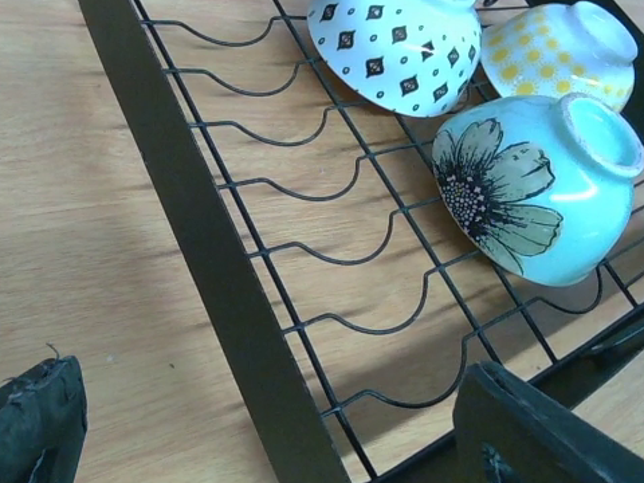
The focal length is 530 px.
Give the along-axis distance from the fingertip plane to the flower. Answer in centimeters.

Around 18 cm

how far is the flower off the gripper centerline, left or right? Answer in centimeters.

Right: 11 cm

